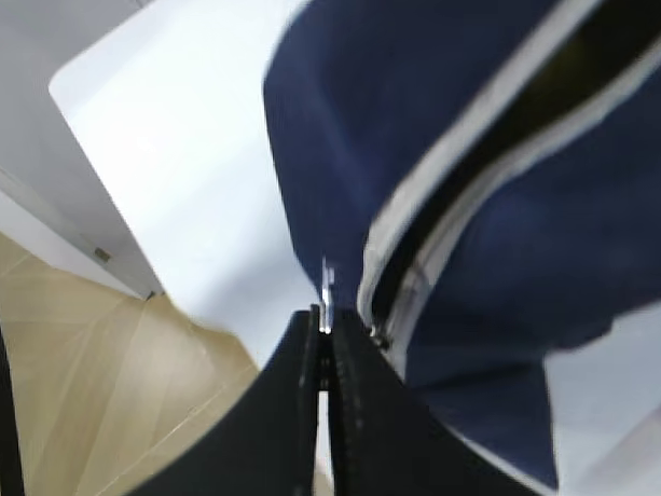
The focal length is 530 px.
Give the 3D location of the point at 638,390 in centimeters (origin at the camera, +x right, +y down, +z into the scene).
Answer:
(15.5, 7.1, 27.1)

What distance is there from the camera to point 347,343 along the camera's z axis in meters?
0.098

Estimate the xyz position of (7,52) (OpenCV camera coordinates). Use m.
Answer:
(-0.515, -0.312, 0.837)

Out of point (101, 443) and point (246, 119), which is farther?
point (101, 443)

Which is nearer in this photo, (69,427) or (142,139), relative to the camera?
(142,139)

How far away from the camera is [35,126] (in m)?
0.941

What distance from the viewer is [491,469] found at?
0.064 m

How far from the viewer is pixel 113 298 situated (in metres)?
1.416

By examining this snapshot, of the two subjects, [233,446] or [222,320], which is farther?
[222,320]

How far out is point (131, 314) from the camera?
1367 mm

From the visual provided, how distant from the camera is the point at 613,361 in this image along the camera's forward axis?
11.06 inches

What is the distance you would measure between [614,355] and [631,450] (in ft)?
0.155

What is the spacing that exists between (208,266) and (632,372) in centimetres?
27.3

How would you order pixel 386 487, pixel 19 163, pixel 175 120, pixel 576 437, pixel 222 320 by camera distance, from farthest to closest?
pixel 19 163 → pixel 175 120 → pixel 222 320 → pixel 576 437 → pixel 386 487

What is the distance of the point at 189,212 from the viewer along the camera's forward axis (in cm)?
42.3

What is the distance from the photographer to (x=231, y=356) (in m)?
1.208

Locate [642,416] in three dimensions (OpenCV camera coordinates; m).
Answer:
(0.152, 0.082, 0.264)

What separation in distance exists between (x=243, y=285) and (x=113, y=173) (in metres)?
0.201

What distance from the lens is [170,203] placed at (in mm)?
436

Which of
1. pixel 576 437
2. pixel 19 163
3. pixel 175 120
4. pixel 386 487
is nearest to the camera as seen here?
pixel 386 487

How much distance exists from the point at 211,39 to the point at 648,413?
498 millimetres

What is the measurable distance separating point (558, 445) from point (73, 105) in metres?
0.548
